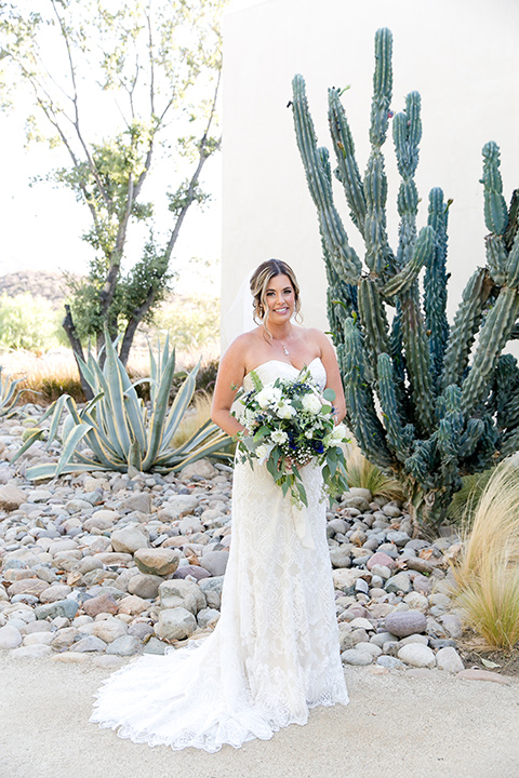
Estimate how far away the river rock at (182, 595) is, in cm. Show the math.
Edges: (158, 592), (206, 600)
Real size ≈ 27.5 cm
Apparent size = √((206 - 158)² + (600 - 592)²) = 49 px
Focal length ≈ 780 px
Depth = focal length · real size / apparent size = 780 · 27.5 / 49 = 437.8 cm
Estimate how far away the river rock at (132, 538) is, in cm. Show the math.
Edges: (110, 539), (148, 539)
Real size ≈ 25.7 cm
Apparent size = 148 - 110 = 38 px
Depth = focal length · real size / apparent size = 780 · 25.7 / 38 = 527.5 cm
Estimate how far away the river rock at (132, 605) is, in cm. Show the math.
Edges: (119, 601), (151, 606)
Real size ≈ 18.3 cm
Apparent size = √((151 - 119)² + (606 - 601)²) = 32 px
Depth = focal length · real size / apparent size = 780 · 18.3 / 32 = 446.1 cm
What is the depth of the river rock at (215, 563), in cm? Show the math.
Edges: (199, 561), (227, 561)
Real size ≈ 18.0 cm
Apparent size = 227 - 199 = 28 px
Depth = focal length · real size / apparent size = 780 · 18.0 / 28 = 501.4 cm
